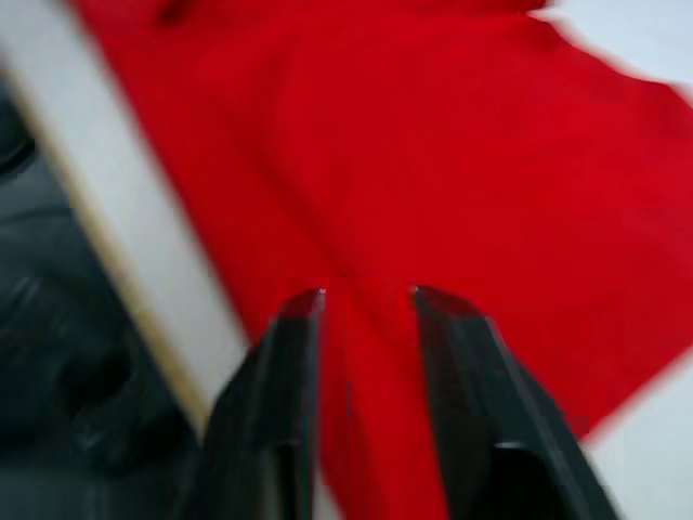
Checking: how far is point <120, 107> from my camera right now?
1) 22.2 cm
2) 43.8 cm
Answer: 1) 22.2 cm
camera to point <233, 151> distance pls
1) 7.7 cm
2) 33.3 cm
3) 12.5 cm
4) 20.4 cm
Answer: 4) 20.4 cm
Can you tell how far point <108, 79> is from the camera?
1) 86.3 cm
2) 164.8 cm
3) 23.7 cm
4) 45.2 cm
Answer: 3) 23.7 cm
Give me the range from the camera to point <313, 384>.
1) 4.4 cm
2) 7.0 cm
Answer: 2) 7.0 cm
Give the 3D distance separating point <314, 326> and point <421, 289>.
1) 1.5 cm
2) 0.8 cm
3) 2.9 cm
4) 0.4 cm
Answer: 3) 2.9 cm
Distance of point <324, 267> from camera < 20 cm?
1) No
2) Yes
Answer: 2) Yes
